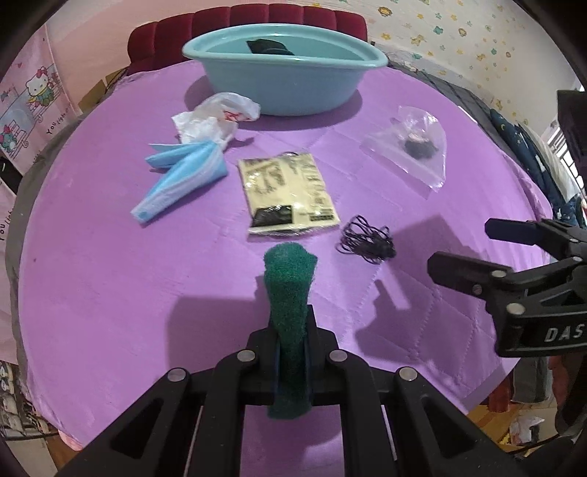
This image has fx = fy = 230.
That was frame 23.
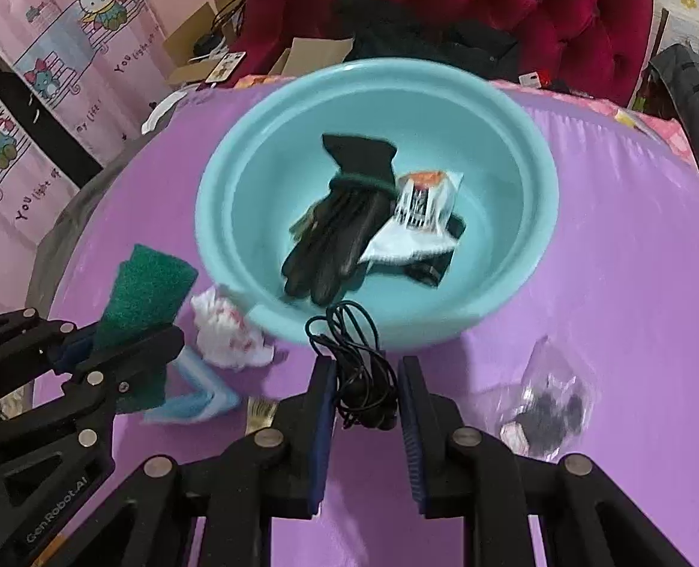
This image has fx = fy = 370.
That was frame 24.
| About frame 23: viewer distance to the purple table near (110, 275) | 148 mm |
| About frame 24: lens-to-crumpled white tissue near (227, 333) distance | 275 mm |
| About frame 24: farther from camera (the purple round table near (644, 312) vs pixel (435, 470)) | the purple round table near (644, 312) |
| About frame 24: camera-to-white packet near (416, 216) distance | 280 mm |
